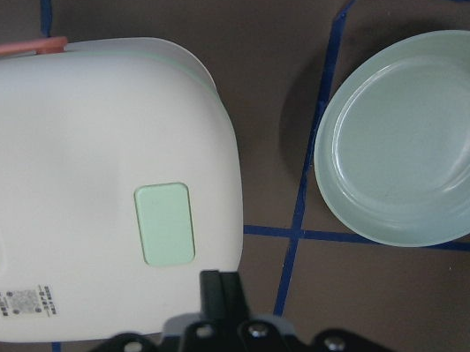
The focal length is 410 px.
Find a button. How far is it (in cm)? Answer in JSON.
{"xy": [164, 225], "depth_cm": 19.7}
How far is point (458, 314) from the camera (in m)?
0.443
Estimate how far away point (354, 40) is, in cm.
34.7
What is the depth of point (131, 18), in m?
0.344
